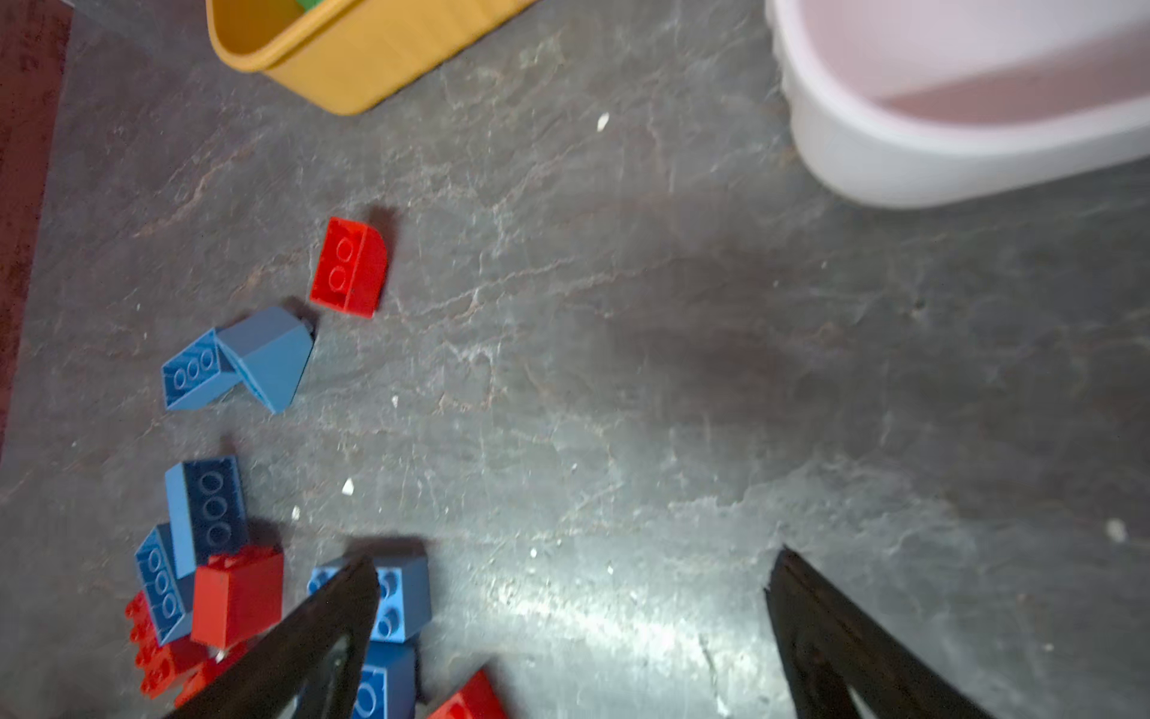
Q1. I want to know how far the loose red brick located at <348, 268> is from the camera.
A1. approximately 23.7 centimeters

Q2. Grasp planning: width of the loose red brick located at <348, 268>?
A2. approximately 4.0 centimeters

